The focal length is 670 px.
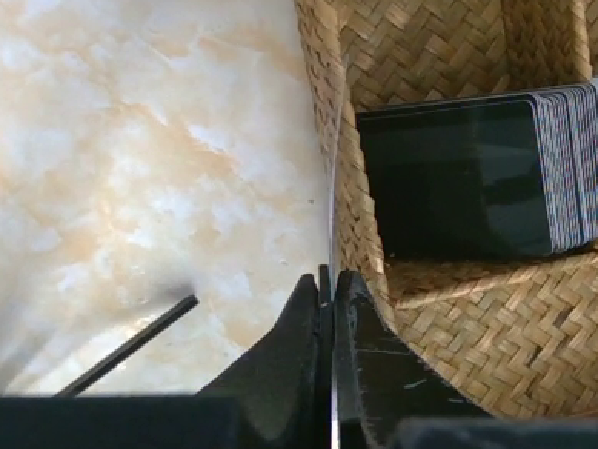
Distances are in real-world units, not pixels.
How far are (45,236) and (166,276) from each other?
0.166ft

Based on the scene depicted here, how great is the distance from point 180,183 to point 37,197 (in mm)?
56

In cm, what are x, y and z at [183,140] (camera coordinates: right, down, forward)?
(-4.6, -3.4, 26.9)

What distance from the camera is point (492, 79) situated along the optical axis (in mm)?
273

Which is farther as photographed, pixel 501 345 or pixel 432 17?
pixel 501 345

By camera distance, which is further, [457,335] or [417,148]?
[457,335]

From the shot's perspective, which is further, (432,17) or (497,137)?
(432,17)

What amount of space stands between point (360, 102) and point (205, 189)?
7.3 cm

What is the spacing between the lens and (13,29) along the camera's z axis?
253 mm

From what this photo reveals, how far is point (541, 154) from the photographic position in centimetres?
21.3

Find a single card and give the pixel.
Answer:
(332, 202)

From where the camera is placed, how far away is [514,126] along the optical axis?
21.5 cm

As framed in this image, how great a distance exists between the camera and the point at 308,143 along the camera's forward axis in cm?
27.4

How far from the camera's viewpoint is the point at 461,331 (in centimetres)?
29.7

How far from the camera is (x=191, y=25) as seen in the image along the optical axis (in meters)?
0.259

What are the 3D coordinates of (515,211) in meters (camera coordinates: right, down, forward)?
(0.075, -0.005, 0.225)

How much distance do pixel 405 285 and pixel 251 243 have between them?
0.072 metres

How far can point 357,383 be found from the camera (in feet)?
0.275
